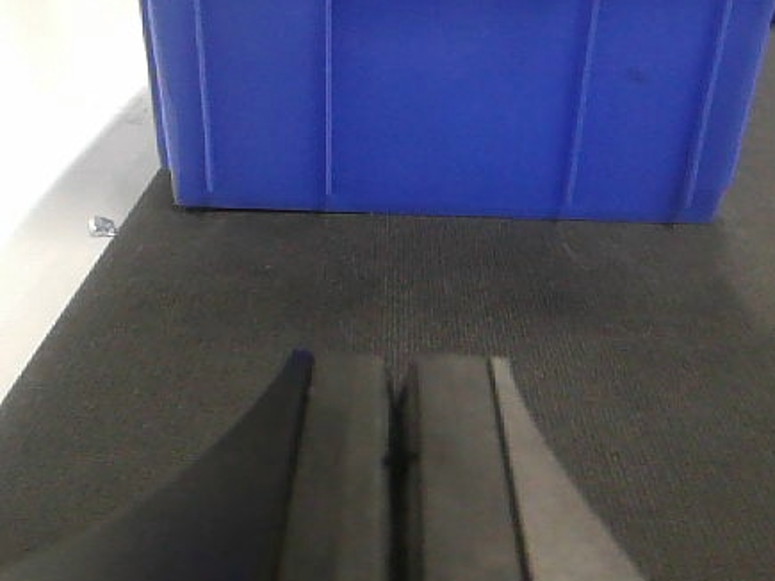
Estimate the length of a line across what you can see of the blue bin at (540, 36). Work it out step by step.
Real size ≈ 32.4 cm
Edge pixels: (142, 24), (766, 44)
Size in the image = √((766 − 142)² + (44 − 24)²) = 624 px
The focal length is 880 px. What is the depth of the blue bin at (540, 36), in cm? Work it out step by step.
Depth = focal length × real size ÷ size in the image = 880 × 32.4 ÷ 624 = 45.7 cm
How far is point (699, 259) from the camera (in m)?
0.470
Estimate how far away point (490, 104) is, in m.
0.473
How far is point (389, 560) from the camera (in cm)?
7.7
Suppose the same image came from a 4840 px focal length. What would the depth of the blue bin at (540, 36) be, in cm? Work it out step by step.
Depth = focal length × real size ÷ size in the image = 4840 × 32.4 ÷ 624 = 251.3 cm
